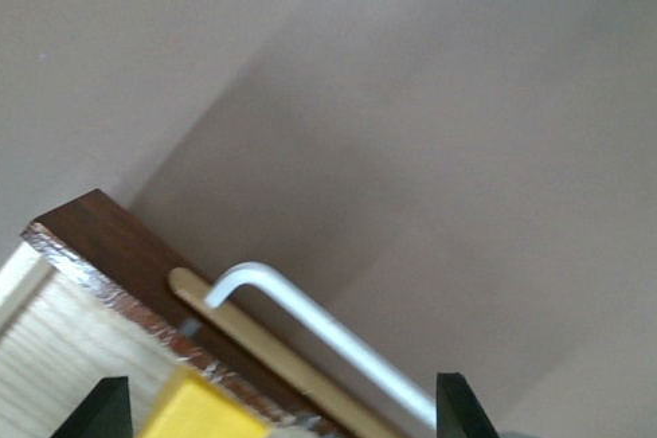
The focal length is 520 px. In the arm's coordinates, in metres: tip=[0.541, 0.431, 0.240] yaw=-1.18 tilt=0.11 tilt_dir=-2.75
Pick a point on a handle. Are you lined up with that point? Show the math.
Handle: pixel (315, 321)
Spot straight below the gripper: (300, 203)
Offset right in the picture ≈ 0.011 m
Offset up in the picture ≈ -0.026 m
Picture right, in the arm's axes = (cos(yaw), sin(yaw)) = (cos(-1.18), sin(-1.18)) = (0.381, -0.925)
Picture up, in the arm's axes = (-sin(yaw), cos(yaw)) = (0.925, 0.381)
Move = offset right * picture right + offset up * picture up = 0.011 * (0.381, -0.925) + (-0.026) * (0.925, 0.381) = (-0.020, -0.020) m
Goal = tip + move = (0.541, 0.431) + (-0.020, -0.020) = (0.521, 0.411) m
Length of the move = sqrt((-0.020)^2 + (-0.020)^2) = 0.028 m
Lined up (within 0.02 m)? 0.028 >= 0.02, so no
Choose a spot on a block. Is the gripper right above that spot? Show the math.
Block: pixel (202, 434)
Spot straight below the gripper: (300, 203)
Offset right in the picture ≈ -0.042 m
Offset up in the picture ≈ -0.066 m
Picture right, in the arm's axes = (cos(yaw), sin(yaw)) = (cos(-1.18), sin(-1.18)) = (0.381, -0.925)
Picture up, in the arm's axes = (-sin(yaw), cos(yaw)) = (0.925, 0.381)
Move = offset right * picture right + offset up * picture up = -0.042 * (0.381, -0.925) + (-0.066) * (0.925, 0.381) = (-0.077, 0.014) m
Goal = tip + move = (0.541, 0.431) + (-0.077, 0.014) = (0.464, 0.445) m
Length of the move = sqrt((-0.077)^2 + 0.014^2) = 0.078 m
Lined up (within 0.02 m)? 0.078 >= 0.02, so no
